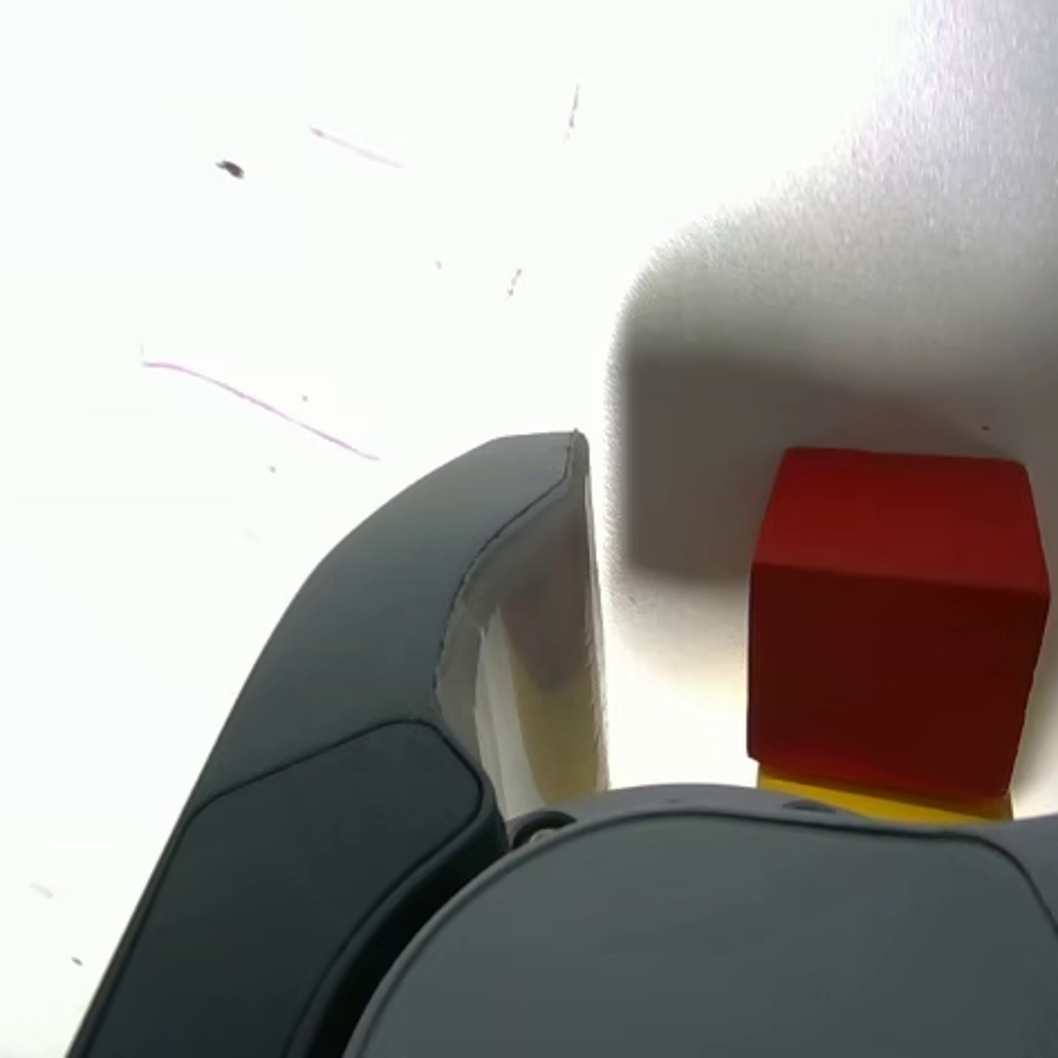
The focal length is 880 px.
[INFO] the red cube at x=897, y=622_width: 4.0 cm
[INFO] the red cube at x=897, y=622 max extent: 5.7 cm
